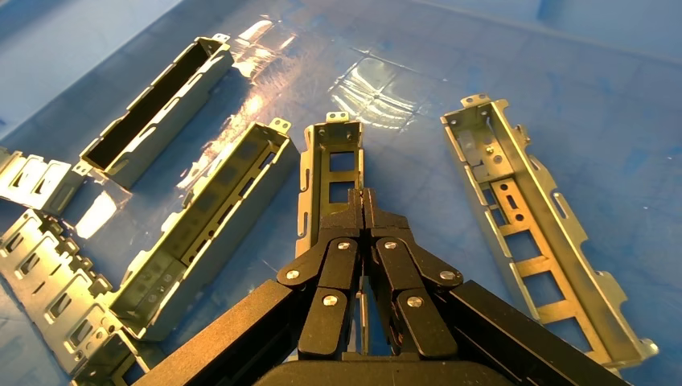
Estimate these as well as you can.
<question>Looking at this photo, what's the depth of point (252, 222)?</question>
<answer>19.7cm</answer>
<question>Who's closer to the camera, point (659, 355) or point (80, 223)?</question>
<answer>point (659, 355)</answer>
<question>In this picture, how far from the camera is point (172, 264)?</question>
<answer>18.9cm</answer>
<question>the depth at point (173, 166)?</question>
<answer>23.5cm</answer>
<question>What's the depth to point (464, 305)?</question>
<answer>8.9cm</answer>
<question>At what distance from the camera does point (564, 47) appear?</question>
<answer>21.3cm</answer>
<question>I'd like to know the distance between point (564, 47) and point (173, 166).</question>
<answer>26.1cm</answer>
